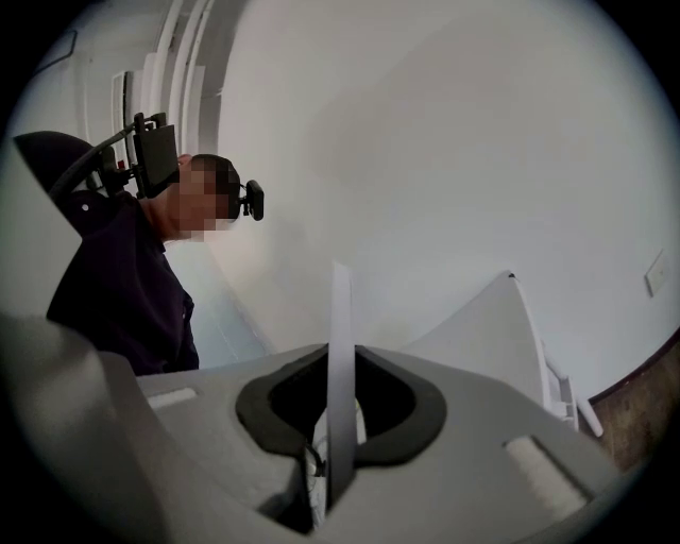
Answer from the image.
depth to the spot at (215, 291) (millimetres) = 805
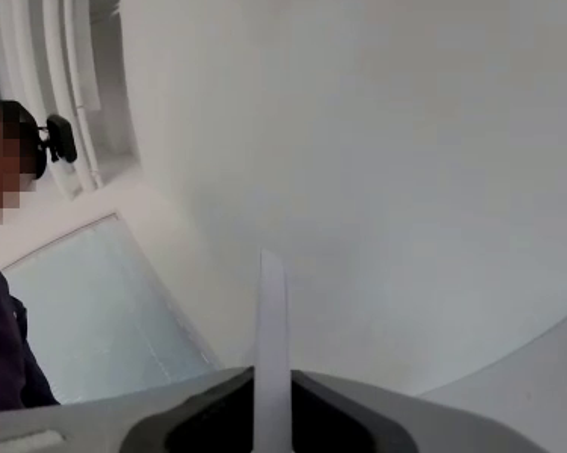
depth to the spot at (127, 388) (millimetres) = 562
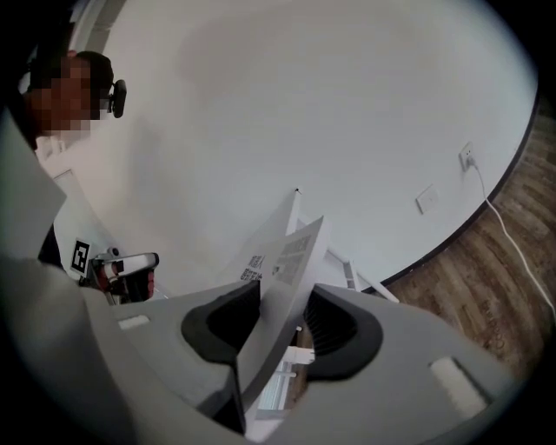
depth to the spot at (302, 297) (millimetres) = 89
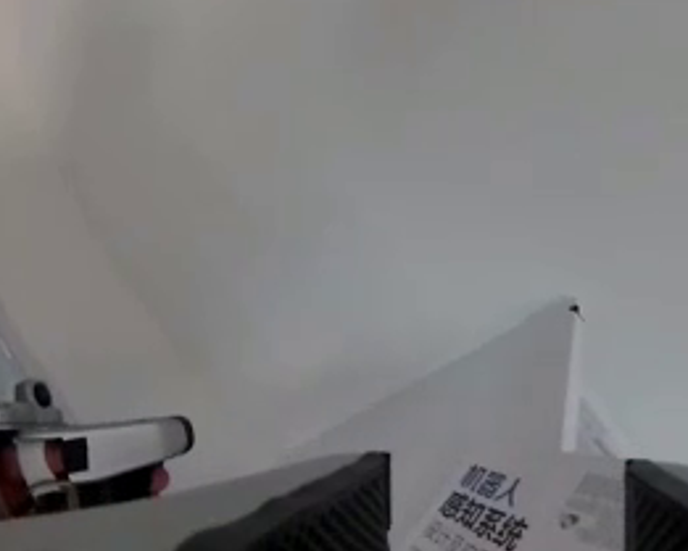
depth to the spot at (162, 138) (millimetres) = 657
